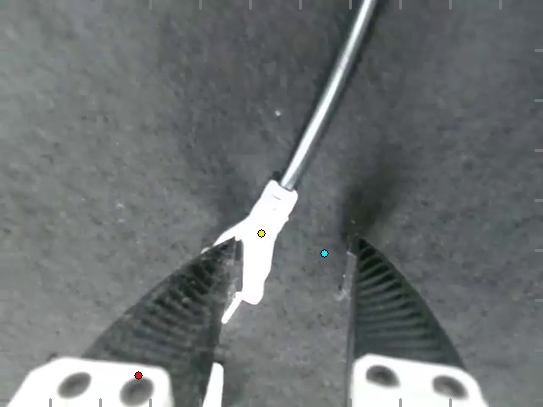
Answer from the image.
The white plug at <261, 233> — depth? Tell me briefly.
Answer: 124 millimeters from the camera.
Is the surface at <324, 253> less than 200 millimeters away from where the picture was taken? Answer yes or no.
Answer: Yes.
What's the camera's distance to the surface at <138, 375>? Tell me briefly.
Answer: Roughly 75 millimeters.
